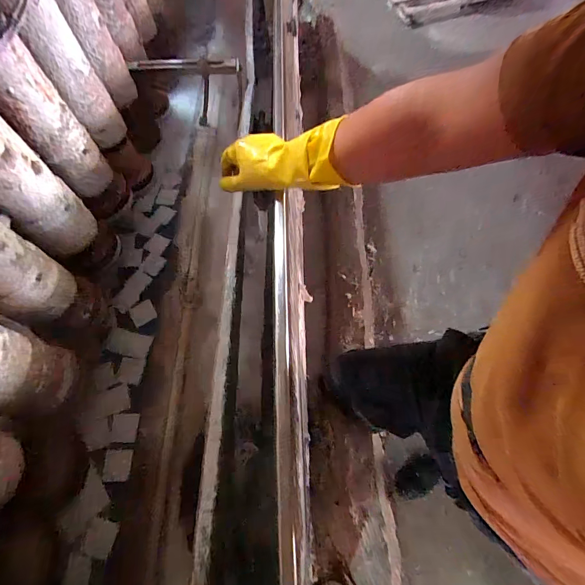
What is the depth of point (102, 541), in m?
0.514
